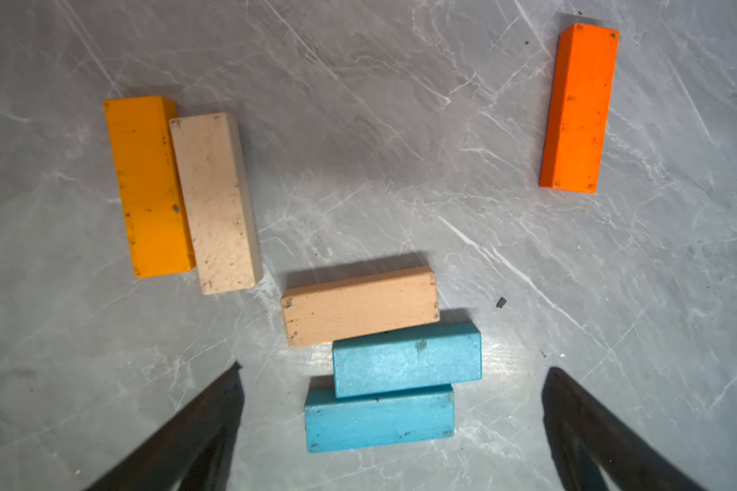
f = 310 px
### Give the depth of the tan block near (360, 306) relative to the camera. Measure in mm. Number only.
178

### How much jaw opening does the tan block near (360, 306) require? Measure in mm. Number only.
32

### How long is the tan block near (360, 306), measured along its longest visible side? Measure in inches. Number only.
3.5

